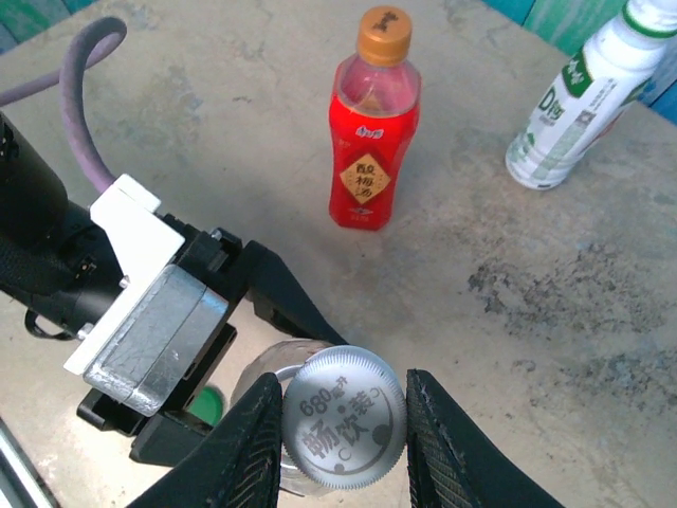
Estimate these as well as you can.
(1) What's the range from the camera to the point at column 664, row 180?
Solution: 45.1 cm.
(2) What's the range from the camera to the point at column 349, row 264?
Solution: 40.8 cm.
(3) What's the range from the camera to the point at column 437, row 130?
Solution: 47.0 cm.
(4) What's the range from the camera to the point at column 46, row 182?
Solution: 17.1 cm.
(5) What's the range from the camera to the point at column 568, row 107?
Solution: 34.0 cm.
(6) What's the range from the camera to the point at column 657, row 205?
Solution: 43.9 cm.
(7) Depth to the point at column 409, row 153, please.
Solution: 45.7 cm.
(8) Quick check: how far is the point at column 657, row 205 from the point at column 349, row 264?
Solution: 33.8 cm.
